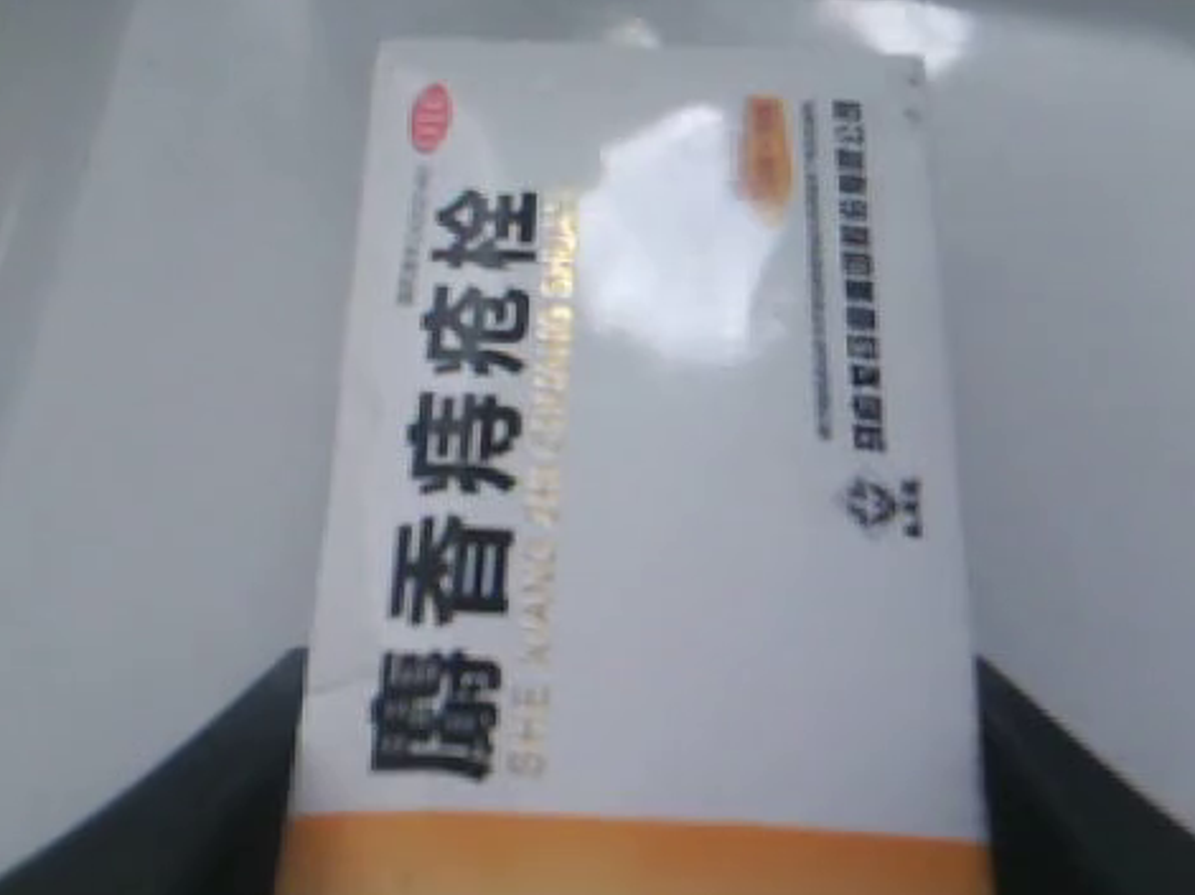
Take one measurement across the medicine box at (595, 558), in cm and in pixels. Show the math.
True span ≈ 5.1 cm
Endpoints: (324, 558), (962, 558)
Apparent span = 962 - 324 = 638 px
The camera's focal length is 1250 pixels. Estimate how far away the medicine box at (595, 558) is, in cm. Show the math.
Distance = focal length · true span / apparent span = 1250 · 5.1 / 638 = 10.0 cm
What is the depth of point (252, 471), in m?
0.14
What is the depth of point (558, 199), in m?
0.11
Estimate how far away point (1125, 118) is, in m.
0.18
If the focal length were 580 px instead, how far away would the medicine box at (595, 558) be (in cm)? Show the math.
Distance = focal length · true span / apparent span = 580 · 5.1 / 638 = 4.6 cm
